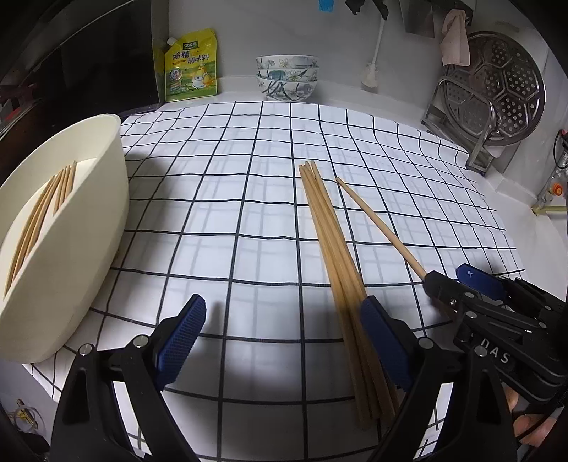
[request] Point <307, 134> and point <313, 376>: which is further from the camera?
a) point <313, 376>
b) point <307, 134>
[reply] b
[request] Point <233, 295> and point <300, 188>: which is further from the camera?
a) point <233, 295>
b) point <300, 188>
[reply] b
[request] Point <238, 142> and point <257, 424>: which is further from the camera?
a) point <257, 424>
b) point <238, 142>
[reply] b
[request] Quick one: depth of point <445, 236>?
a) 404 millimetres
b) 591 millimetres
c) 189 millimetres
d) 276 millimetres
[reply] c
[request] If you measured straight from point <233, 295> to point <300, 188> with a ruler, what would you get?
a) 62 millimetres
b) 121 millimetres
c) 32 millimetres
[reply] b
